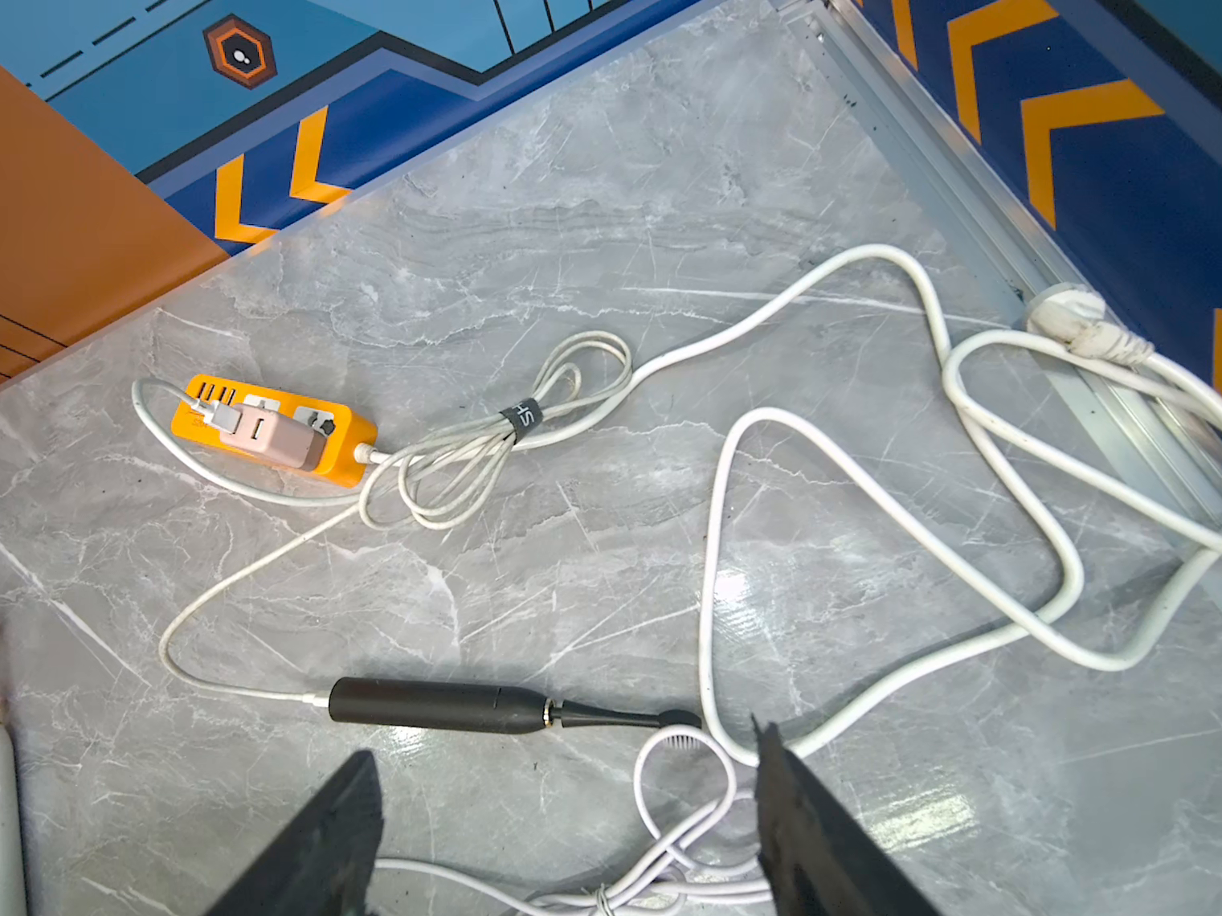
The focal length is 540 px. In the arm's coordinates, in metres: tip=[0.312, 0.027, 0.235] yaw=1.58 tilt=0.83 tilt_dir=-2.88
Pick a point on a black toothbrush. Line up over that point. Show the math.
Black toothbrush: at (472, 708)
Where the gripper would land: (679, 706)
Offset right in the picture ~ -0.115 m
Offset up in the picture ~ -0.003 m
Picture right, in the arm's axes = (cos(yaw), sin(yaw)) = (cos(1.58), sin(1.58)) = (-0.009, 1.000)
Picture up, in the arm's axes = (-sin(yaw), cos(yaw)) = (-1.000, -0.009)
Move = offset right * picture right + offset up * picture up = -0.115 * (-0.009, 1.000) + (-0.003) * (-1.000, -0.009) = (0.004, -0.115) m
New position = tip + move = (0.312, 0.027) + (0.004, -0.115) = (0.316, -0.088) m
Distance to move = sqrt(0.004**2 + (-0.115)**2) = 0.115 m
Lined up before the move (within 0.02 m)? 0.115 >= 0.02, so no
